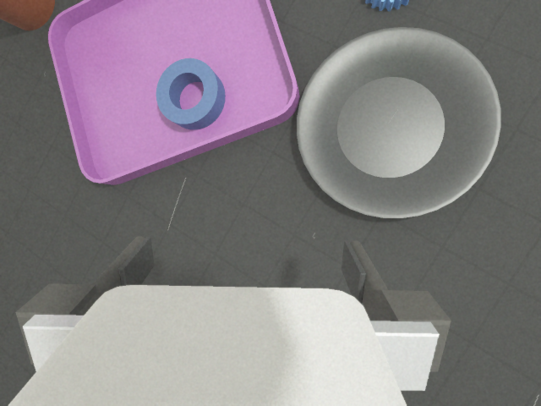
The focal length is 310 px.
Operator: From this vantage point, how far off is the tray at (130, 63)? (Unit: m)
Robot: about 0.301 meters
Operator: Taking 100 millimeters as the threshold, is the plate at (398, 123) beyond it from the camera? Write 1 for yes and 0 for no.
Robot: 1
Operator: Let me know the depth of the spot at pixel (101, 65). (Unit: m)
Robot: about 0.307 meters
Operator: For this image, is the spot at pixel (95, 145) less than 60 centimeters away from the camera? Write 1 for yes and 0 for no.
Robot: 1
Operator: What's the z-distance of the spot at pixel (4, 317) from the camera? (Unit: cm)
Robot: about 32.3 centimeters
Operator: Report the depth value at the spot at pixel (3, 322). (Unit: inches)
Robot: about 12.7 inches
